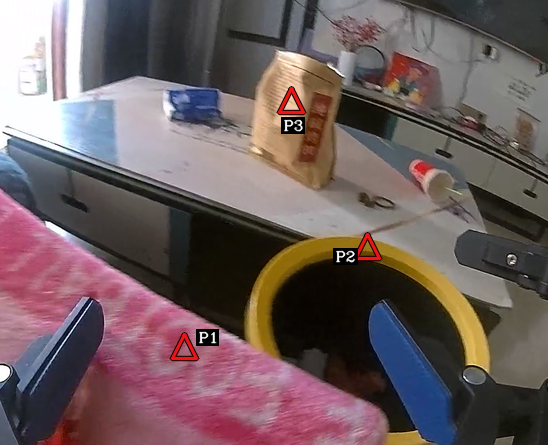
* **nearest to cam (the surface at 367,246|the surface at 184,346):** The surface at 184,346
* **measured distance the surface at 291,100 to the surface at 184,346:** 0.55 m
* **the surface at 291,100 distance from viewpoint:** 0.65 m
